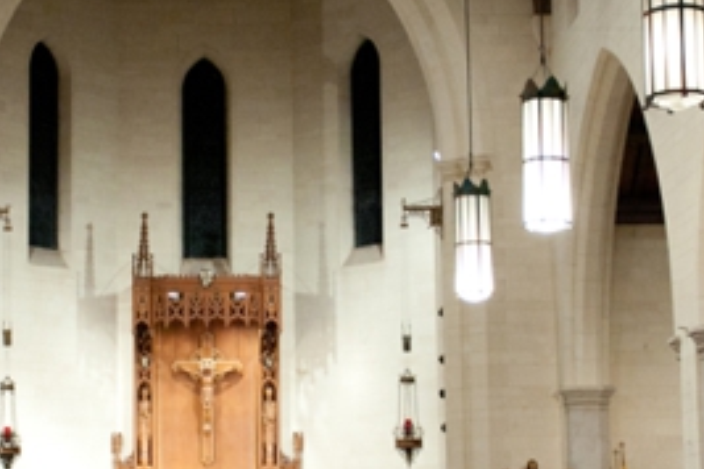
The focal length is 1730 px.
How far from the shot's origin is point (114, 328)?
28.0 m

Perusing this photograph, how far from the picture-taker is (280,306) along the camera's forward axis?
2752 cm

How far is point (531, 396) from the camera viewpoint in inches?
880

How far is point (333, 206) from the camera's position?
28.3 metres

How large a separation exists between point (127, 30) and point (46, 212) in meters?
3.50

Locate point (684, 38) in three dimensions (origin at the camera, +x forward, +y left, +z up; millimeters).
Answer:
(12709, -2366, 1400)

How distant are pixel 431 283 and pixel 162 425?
475cm

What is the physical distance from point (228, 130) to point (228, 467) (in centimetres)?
577

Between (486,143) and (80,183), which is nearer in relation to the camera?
(486,143)

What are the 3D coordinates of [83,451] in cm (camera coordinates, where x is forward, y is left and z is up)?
(2711, 425, -344)

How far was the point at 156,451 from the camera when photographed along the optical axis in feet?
88.1

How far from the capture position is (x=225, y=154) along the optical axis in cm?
2913

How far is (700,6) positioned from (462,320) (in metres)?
10.3

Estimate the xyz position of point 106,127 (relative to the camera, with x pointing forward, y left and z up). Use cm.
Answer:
(2866, 407, 178)

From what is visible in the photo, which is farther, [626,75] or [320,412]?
[320,412]

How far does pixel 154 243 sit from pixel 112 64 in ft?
10.2

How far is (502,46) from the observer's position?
906 inches

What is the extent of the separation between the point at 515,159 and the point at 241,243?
7.18m

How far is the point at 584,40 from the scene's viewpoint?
69.9 ft

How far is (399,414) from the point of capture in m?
26.6

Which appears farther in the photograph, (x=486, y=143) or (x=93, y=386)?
(x=93, y=386)
